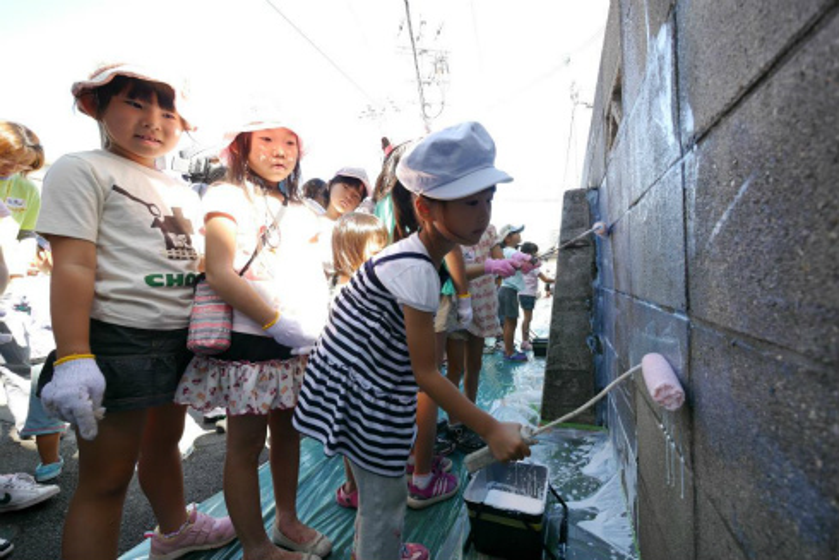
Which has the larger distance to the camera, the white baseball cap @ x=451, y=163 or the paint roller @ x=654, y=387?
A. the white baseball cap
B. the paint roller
A
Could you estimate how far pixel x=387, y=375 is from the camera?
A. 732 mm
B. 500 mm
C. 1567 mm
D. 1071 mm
D
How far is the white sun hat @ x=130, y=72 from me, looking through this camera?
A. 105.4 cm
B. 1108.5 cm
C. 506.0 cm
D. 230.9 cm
A
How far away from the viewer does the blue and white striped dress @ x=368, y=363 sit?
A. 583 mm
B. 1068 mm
B
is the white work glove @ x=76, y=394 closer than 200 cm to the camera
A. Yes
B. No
A
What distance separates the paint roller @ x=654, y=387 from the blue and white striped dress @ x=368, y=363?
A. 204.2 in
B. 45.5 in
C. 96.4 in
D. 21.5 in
D
